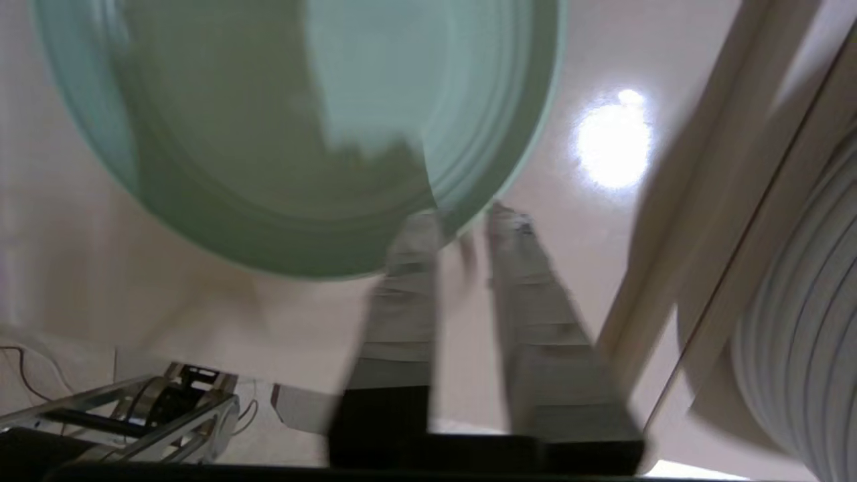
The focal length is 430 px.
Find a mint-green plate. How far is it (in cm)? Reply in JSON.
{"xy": [292, 121], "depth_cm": 18.9}
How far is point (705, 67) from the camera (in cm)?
17.7
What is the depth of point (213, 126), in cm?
19.2
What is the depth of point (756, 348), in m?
0.175
